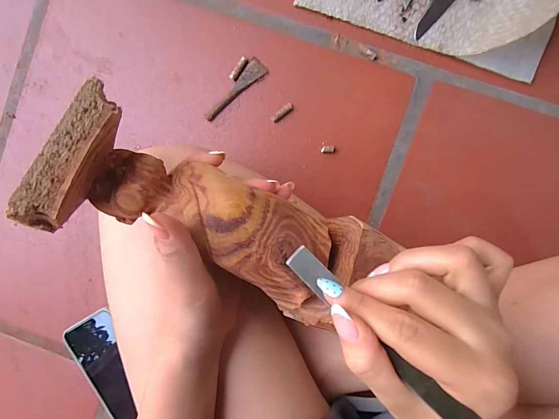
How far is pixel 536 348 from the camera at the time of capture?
237 mm

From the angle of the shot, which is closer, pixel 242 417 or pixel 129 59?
pixel 242 417

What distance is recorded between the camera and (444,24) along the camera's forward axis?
38.0cm

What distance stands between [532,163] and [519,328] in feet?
0.767

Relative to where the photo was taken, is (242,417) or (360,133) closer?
(242,417)

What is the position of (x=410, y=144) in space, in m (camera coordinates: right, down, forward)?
(0.167, -0.083, 0.391)

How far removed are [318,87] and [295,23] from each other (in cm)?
9.0

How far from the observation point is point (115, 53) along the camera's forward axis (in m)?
0.418

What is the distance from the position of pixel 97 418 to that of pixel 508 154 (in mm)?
642

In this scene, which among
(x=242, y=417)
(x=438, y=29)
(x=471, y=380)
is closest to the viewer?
(x=471, y=380)

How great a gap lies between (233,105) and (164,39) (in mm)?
134

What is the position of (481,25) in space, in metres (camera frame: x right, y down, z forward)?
(0.245, -0.224, 0.375)

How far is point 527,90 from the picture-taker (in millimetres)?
377

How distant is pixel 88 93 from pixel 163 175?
5.8cm

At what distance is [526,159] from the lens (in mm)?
379

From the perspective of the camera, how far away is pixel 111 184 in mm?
172

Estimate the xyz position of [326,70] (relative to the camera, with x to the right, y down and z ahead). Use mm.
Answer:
(60, -178, 394)

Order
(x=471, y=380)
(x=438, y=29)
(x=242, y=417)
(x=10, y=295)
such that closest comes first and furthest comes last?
(x=471, y=380) < (x=242, y=417) < (x=438, y=29) < (x=10, y=295)

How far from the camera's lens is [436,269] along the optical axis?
0.164 m

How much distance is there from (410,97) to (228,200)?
317 mm

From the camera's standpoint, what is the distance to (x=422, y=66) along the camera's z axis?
38.6cm

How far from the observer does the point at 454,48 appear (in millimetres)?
376
